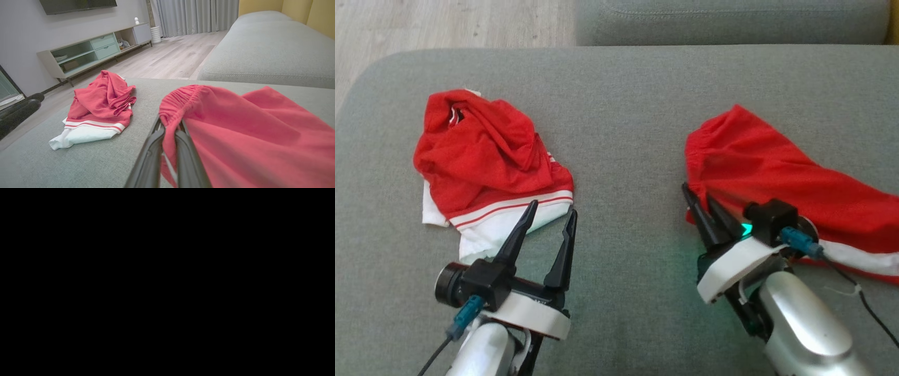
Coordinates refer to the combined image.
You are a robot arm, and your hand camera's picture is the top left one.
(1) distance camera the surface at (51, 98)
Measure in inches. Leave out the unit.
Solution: 62.5
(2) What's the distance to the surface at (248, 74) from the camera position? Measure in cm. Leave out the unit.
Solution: 44.2
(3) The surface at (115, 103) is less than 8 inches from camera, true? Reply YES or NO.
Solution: NO
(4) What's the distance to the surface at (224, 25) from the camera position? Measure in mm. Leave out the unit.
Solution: 2978
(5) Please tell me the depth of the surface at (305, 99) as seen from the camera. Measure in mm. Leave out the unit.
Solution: 225
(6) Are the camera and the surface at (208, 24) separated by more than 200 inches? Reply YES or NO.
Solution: NO
